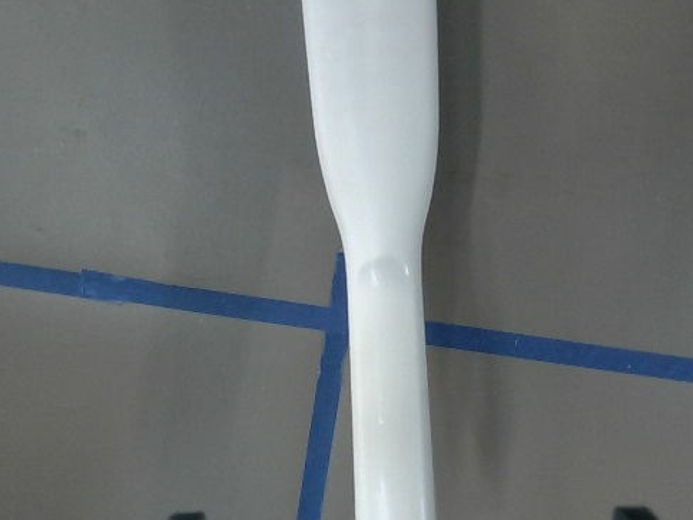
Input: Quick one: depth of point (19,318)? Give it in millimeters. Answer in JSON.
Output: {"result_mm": 260}
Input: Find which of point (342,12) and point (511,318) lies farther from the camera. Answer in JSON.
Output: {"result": "point (511,318)"}
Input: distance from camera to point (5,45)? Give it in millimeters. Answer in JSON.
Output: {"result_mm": 243}
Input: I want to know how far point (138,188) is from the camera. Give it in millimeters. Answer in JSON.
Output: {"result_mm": 251}
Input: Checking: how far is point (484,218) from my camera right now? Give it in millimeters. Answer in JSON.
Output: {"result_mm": 252}
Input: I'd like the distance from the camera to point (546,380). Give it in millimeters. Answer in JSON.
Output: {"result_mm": 263}
